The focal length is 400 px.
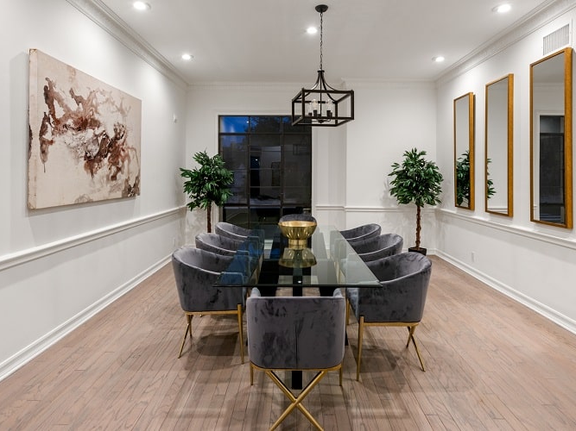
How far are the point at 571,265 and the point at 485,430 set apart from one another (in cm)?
223

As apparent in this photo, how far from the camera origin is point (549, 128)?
3.87 meters

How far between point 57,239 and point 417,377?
10.1 ft

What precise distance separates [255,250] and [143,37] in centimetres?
326

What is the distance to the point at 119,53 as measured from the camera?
455cm

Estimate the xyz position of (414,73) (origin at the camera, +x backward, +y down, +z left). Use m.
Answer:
(-6.49, -2.33, -2.07)

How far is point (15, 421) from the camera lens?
2.27 metres

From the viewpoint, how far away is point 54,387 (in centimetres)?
265

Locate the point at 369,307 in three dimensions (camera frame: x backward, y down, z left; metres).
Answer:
(-2.69, 0.62, -0.55)

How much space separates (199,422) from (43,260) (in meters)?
1.92

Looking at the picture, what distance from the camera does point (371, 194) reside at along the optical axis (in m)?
6.96

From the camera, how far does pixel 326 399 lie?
247 centimetres

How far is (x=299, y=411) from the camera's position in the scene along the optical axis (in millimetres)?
2354

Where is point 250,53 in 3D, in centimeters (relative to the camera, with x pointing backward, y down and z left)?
(-555, -225, 52)

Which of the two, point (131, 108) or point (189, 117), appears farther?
point (189, 117)

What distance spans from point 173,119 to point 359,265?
4.74m

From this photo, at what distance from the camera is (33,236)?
10.2ft

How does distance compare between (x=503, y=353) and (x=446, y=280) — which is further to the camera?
(x=446, y=280)

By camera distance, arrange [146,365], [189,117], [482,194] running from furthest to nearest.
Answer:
[189,117] > [482,194] > [146,365]

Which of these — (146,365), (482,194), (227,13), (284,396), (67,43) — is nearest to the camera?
(284,396)

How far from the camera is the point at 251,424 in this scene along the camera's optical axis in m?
2.23

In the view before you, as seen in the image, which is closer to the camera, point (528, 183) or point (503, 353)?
point (503, 353)

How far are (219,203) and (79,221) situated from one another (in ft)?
10.1
